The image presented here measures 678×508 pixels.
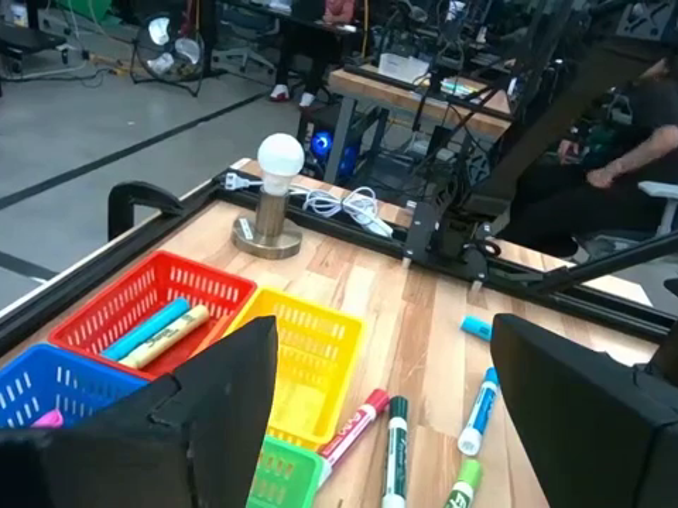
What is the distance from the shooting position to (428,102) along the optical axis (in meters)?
1.784

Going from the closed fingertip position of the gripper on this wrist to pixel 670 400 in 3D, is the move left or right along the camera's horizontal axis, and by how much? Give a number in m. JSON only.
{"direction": "right", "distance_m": 0.035}

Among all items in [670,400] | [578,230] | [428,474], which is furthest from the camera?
[578,230]

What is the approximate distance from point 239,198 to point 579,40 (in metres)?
0.497

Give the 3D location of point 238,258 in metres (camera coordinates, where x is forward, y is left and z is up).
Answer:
(0.600, 0.131, -0.007)

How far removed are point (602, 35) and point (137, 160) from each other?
2853 mm

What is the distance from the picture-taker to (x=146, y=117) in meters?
3.433

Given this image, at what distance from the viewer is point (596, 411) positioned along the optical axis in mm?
69

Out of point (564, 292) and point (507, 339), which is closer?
point (507, 339)

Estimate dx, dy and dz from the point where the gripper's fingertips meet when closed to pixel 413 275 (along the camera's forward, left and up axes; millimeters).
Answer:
(550, -95, -12)

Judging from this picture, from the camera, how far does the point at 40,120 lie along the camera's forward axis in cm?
299.1

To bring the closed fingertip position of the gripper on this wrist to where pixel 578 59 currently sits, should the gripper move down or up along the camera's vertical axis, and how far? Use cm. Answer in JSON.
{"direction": "up", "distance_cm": 19.8}

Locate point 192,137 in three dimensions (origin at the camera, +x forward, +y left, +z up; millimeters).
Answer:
(3280, 1040, 829)

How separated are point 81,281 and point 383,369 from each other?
0.332 meters

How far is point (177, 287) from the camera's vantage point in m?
0.480

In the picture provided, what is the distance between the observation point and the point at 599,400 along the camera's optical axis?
0.068 metres

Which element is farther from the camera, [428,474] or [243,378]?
[428,474]

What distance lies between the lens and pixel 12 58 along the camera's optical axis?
3.608 meters

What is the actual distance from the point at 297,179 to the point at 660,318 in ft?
2.059

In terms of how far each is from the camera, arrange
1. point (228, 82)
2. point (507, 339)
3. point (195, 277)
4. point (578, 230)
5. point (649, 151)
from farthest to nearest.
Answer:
point (228, 82) → point (578, 230) → point (649, 151) → point (195, 277) → point (507, 339)

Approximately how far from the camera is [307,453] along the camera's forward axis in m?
0.314

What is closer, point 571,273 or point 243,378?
point 243,378

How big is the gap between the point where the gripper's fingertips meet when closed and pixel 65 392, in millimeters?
336

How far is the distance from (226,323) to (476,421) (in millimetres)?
263

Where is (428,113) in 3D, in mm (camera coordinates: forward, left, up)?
(1800, -354, 553)

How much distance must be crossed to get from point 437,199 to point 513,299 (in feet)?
0.604

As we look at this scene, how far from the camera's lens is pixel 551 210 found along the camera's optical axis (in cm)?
183.4
